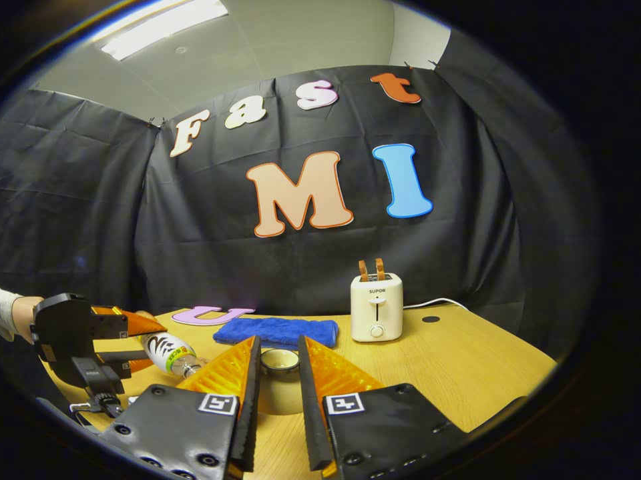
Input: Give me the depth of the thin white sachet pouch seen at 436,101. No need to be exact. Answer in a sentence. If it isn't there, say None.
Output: None
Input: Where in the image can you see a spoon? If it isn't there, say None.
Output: None
Input: Camera distance of the surface at 318,267? No need to be exact. Tell me briefly.
Output: About 75 centimetres from the camera.
Input: what is distance of the cream toaster seen at 376,308 to the camera
No need to be exact. Answer in a sentence. If it isn't there, say None.
Output: The depth is 44 centimetres.
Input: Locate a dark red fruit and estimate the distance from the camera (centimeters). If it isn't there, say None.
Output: None
Input: i need the depth for the folded blue towel seen at 276,331
No need to be exact. Answer in a sentence. If it isn't there, say None.
Output: I'd say 48 centimetres.
Input: Looking at this photo, is the surface at 418,317 farther from the camera than the surface at 334,343? (yes/no)
Output: yes
